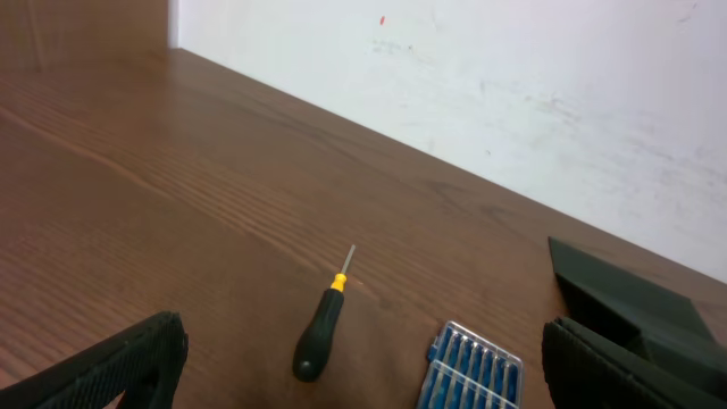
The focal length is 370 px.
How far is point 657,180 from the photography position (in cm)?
51.6

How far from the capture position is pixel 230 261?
0.318 metres

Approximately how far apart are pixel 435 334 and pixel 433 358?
34mm

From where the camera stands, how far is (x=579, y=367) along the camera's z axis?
0.080 m

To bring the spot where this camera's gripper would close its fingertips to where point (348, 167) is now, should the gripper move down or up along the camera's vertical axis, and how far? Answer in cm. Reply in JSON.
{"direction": "up", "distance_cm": 8.6}

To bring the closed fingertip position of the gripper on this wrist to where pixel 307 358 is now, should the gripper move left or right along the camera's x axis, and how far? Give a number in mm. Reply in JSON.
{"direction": "left", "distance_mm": 39}

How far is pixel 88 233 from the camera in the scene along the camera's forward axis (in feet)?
0.980

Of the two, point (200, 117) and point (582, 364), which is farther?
point (200, 117)

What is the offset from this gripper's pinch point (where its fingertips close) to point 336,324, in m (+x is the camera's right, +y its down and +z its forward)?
(-0.023, 0.062, 0.202)

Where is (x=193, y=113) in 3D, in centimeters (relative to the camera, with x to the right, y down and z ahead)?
(-23.9, -12.8, 50.8)

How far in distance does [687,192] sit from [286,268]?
1.829 feet

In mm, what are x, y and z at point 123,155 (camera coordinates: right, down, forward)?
(-261, -54, 392)

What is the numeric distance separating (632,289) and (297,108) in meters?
0.546

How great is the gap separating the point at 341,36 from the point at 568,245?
1.480ft

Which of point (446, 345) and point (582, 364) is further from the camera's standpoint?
point (446, 345)

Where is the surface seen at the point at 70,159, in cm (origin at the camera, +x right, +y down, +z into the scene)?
(-29.5, -4.6, 36.4)

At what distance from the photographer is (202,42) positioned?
0.655 m

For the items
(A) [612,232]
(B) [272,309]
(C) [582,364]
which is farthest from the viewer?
(A) [612,232]

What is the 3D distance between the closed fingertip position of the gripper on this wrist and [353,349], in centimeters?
20.3

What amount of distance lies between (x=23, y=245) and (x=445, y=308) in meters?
0.346

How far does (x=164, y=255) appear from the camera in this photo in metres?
0.304

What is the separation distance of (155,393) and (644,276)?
0.598 metres

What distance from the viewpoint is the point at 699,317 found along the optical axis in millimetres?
452

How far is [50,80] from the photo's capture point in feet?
1.554

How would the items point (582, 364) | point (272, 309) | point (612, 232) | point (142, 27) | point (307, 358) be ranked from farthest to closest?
point (142, 27)
point (612, 232)
point (272, 309)
point (307, 358)
point (582, 364)

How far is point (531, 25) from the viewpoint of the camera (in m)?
0.479
